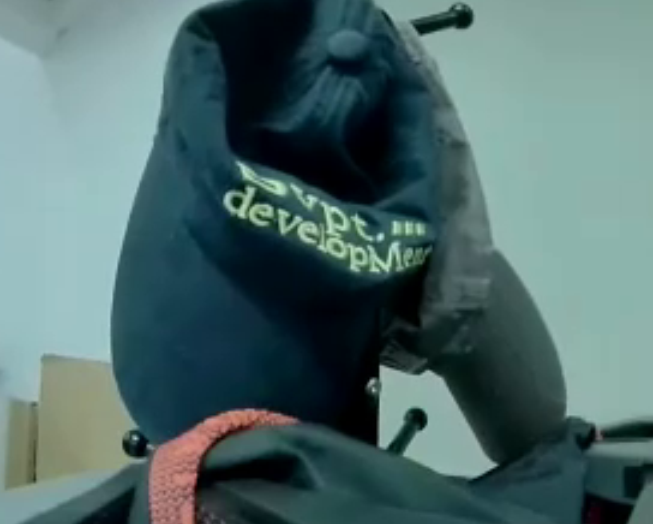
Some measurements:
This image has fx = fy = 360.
Which is the more faraway one, the point at (142, 128) or the point at (238, 200)?
A) the point at (142, 128) B) the point at (238, 200)
A) the point at (142, 128)
Which is the more faraway one, the point at (181, 405) or the point at (478, 450)?
A) the point at (181, 405) B) the point at (478, 450)
B) the point at (478, 450)
Which is the more faraway one, the point at (462, 445) or the point at (90, 6)?
A) the point at (90, 6) B) the point at (462, 445)
A) the point at (90, 6)
If I'm looking through this camera, how far away is the point at (284, 284)?
A) 23.2 cm B) 45.0 cm C) 11.9 cm D) 6.1 cm
C) 11.9 cm
What is the direct line distance between the point at (181, 405) and the point at (90, 6)?
A) 127.3 cm B) 214.4 cm
B) 214.4 cm
Now find how far the point at (284, 284) is from the point at (238, 200).
A) 3.1 cm B) 7.6 cm C) 4.9 cm D) 11.8 cm
A) 3.1 cm
Roughly how far is the point at (478, 450) from the point at (462, 445) in the actual scene?
A) 17.9 cm B) 4.4 cm C) 36.3 cm D) 8.9 cm
B) 4.4 cm
